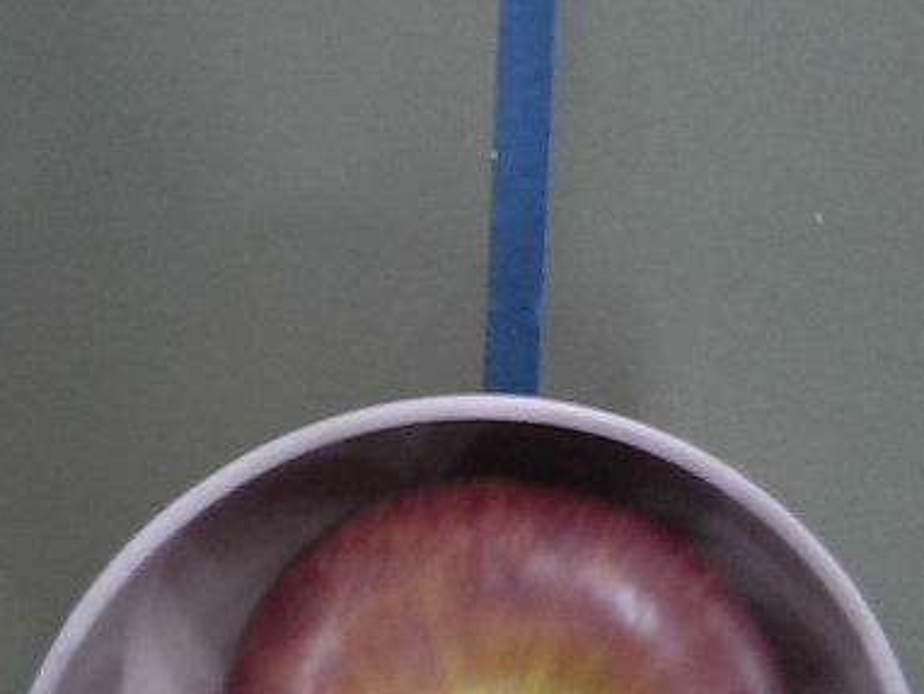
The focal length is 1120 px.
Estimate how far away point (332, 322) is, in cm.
19.4
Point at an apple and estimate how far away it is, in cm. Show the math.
Location: (499, 666)
Edges: (233, 662), (772, 662)
Size in the image = 772 − 233 = 539 px
Actual size ≈ 7.8 cm
Depth = focal length × actual size / size in the image = 1120 × 7.8 / 539 = 16.2 cm
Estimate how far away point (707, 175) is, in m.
0.197
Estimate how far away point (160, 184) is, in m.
0.192
